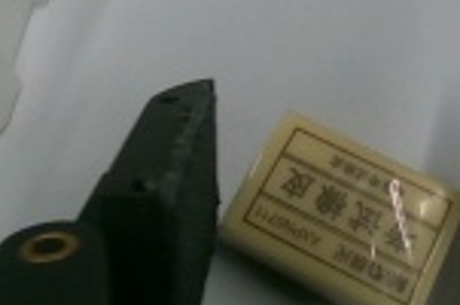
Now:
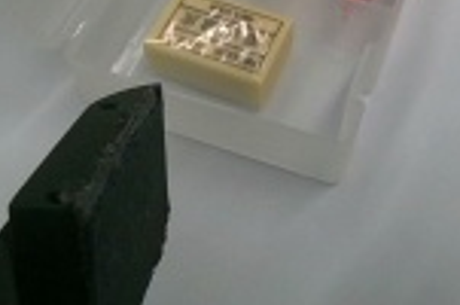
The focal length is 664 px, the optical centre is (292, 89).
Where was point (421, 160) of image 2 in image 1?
[115, 75]
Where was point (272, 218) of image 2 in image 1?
out of view
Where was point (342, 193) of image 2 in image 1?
[12, 142]
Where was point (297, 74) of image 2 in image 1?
out of view
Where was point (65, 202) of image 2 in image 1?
on the gripper
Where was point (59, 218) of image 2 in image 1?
on the gripper
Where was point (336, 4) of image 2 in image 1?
out of view
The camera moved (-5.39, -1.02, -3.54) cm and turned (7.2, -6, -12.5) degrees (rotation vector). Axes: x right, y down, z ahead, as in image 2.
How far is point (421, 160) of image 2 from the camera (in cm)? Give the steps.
In image 1: (115, 75)
Lens distortion: small
Without the rotation = (115, 75) rotated by (-7.2, 6, 12.5) degrees = (185, 128)
Parallax in x = 185 − 421 = -236 px
Pixels from centre = 185 − 292 = -107 px
Depth = (focal length × move right − pixels from centre × move ahead) / parallax = (664 × (-5.39) − (-107) × (-3.54)) / (-236) = (-3578.96 − 378.78) / (-236) = -3957.74 / (-236) = 16.8 cm
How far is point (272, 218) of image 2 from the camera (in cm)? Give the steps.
In image 1: out of view, so can't triangulate
Estimated depth ≈ 15.7 cm
